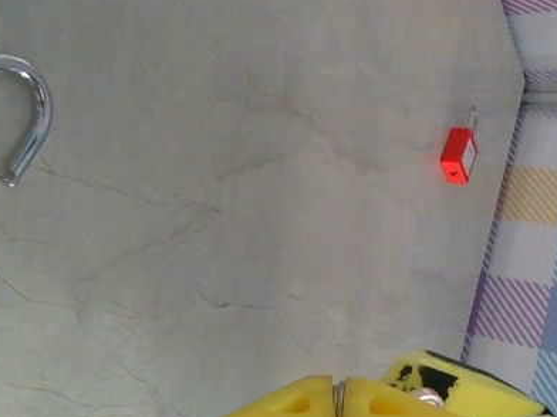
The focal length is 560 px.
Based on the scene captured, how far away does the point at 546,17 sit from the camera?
0.690 m

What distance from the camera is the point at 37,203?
22.4 cm

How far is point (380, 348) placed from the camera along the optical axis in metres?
0.480

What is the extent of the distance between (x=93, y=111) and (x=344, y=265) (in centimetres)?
23.4

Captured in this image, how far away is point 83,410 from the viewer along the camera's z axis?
25.0 cm

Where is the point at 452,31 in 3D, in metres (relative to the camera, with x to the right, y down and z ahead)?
(0.174, -0.177, 0.538)

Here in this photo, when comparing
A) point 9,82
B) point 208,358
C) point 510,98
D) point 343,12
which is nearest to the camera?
point 9,82

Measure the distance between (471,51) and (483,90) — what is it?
6.2 centimetres

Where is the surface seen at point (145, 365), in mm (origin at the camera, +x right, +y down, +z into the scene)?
(-63, 75, 275)

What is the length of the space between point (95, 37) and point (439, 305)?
0.467 m

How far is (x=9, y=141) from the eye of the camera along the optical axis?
212 mm

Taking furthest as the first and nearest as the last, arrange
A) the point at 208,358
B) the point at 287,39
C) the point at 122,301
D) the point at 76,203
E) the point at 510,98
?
the point at 510,98 > the point at 287,39 > the point at 208,358 > the point at 122,301 > the point at 76,203

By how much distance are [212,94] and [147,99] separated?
0.138ft

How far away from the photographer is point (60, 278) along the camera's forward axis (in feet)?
0.771

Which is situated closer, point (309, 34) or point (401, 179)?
point (309, 34)

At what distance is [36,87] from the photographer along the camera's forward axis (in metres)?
0.218

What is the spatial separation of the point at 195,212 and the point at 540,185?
65.3 cm

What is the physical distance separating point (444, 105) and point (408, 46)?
99 mm

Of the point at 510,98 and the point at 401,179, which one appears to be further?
the point at 510,98

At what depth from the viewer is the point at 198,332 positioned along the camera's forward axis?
0.987 ft

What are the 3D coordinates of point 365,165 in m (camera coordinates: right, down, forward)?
(0.068, -0.033, 0.424)

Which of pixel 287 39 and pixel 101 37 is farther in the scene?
pixel 287 39

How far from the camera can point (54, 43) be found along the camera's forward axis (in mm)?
221
